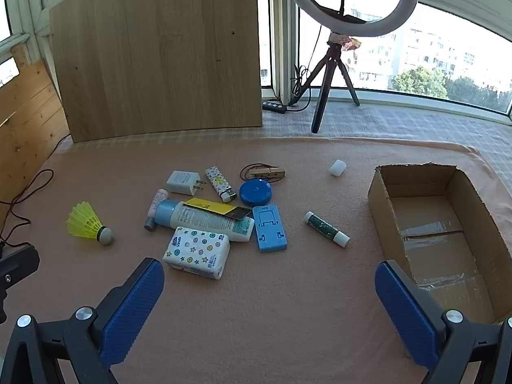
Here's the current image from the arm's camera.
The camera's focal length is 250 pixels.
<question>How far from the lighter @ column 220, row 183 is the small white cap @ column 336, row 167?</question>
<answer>19.6 centimetres</answer>
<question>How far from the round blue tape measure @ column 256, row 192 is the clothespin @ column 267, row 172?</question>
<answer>4.8 centimetres</answer>
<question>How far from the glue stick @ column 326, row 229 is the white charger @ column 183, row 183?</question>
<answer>23.2 centimetres</answer>
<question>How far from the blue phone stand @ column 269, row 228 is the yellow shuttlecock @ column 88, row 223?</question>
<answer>28.2 centimetres</answer>
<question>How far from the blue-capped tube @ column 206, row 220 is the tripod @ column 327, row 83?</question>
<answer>36.6 centimetres</answer>
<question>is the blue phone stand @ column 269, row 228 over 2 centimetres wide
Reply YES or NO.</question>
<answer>YES</answer>
